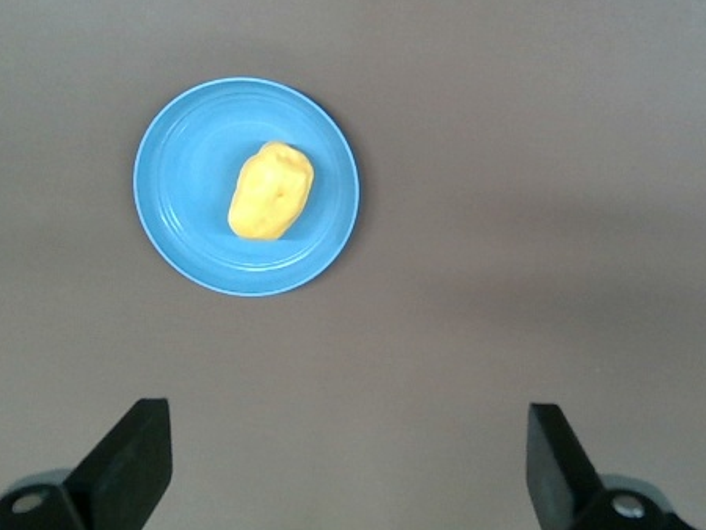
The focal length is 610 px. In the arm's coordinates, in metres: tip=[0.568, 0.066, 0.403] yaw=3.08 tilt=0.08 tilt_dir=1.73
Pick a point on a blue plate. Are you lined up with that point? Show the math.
Blue plate: at (196, 145)
Where the gripper would land: (370, 173)
Gap right in the picture ~ -0.155 m
Gap up in the picture ~ 0.029 m
Picture right, in the arm's axes = (cos(yaw), sin(yaw)) = (cos(3.08), sin(3.08)) = (-0.998, 0.062)
Picture up, in the arm's axes = (-sin(yaw), cos(yaw)) = (-0.062, -0.998)
Move = gap right * picture right + gap up * picture up = -0.155 * (-0.998, 0.062) + 0.029 * (-0.062, -0.998) = (0.153, -0.039) m
Goal = tip + move = (0.568, 0.066) + (0.153, -0.039) = (0.721, 0.027) m
Distance to move = sqrt(0.153**2 + (-0.039)**2) = 0.158 m
Lined up (within 0.02 m)? 0.158 >= 0.02, so no
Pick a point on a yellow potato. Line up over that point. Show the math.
Yellow potato: at (276, 176)
Where the gripper would land: (370, 173)
Gap right in the picture ~ -0.078 m
Gap up in the picture ~ 0.007 m
Picture right, in the arm's axes = (cos(yaw), sin(yaw)) = (cos(3.08), sin(3.08)) = (-0.998, 0.062)
Picture up, in the arm's axes = (-sin(yaw), cos(yaw)) = (-0.062, -0.998)
Move = gap right * picture right + gap up * picture up = -0.078 * (-0.998, 0.062) + 0.007 * (-0.062, -0.998) = (0.077, -0.012) m
Goal = tip + move = (0.568, 0.066) + (0.077, -0.012) = (0.645, 0.054) m
Distance to move = sqrt(0.077**2 + (-0.012)**2) = 0.078 m
Lined up already (within 0.02 m)? 0.078 >= 0.02, so no
